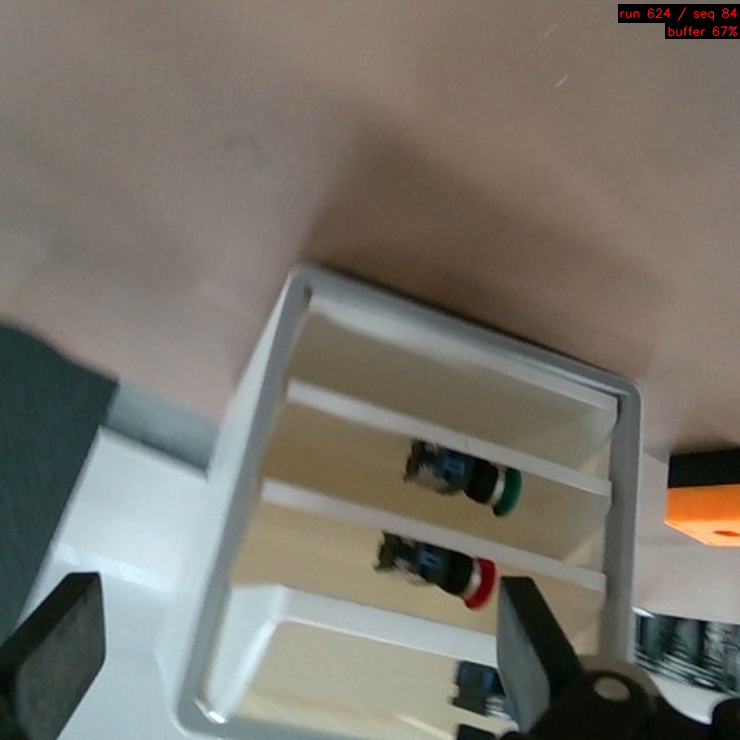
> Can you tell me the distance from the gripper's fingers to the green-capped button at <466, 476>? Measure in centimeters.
approx. 31.6 cm
